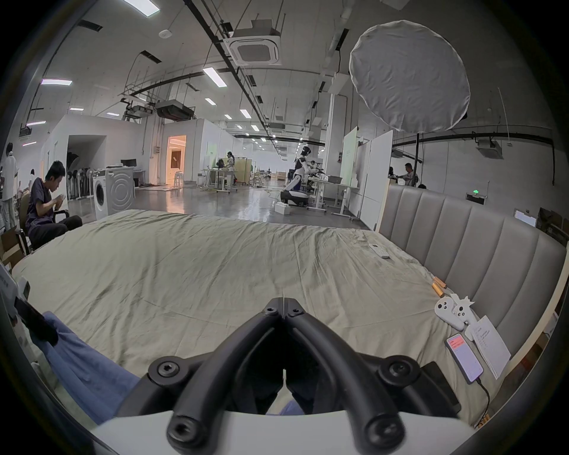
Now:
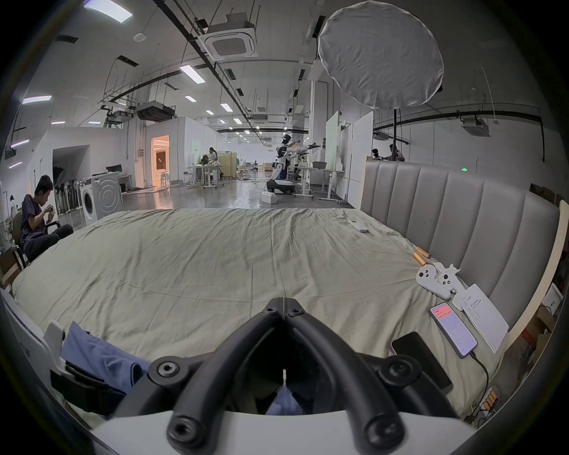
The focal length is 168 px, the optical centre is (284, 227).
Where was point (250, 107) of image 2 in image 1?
[269, 115]
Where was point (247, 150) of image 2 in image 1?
[261, 158]
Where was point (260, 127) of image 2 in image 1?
[276, 136]
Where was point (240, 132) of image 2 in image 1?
[256, 139]
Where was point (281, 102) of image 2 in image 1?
[300, 113]
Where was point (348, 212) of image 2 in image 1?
[368, 234]
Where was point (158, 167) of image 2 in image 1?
[173, 166]
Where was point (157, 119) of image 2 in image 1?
[176, 118]
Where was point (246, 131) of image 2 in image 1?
[262, 139]
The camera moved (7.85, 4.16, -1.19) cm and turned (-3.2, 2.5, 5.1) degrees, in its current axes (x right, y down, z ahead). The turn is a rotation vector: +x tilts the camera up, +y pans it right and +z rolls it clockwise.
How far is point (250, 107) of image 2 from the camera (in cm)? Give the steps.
In image 1: (269, 115)
Lens distortion: too large to triangulate
Depth ~ 643.2 cm
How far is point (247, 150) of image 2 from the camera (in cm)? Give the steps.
In image 1: (261, 158)
Lens distortion: too large to triangulate
Depth ~ 671.9 cm
